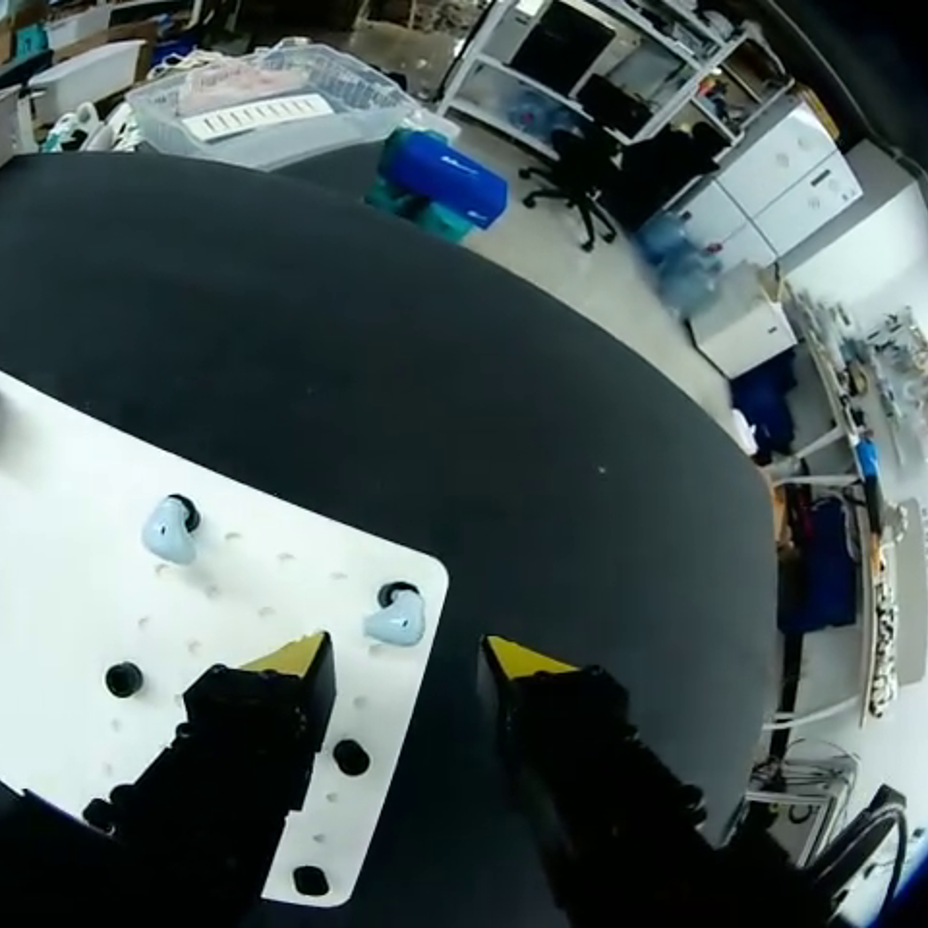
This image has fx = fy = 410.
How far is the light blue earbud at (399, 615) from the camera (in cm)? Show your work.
Physical span ≈ 1.5 cm
Edge pixels: (370, 615), (424, 615)
Span in the image = 424 - 370 = 54 px
Distance = focal length · physical span / span in the image = 410 · 1.5 / 54 = 11.4 cm
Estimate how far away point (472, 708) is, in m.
0.148
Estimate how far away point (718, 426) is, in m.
0.295
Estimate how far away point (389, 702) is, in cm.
13.2
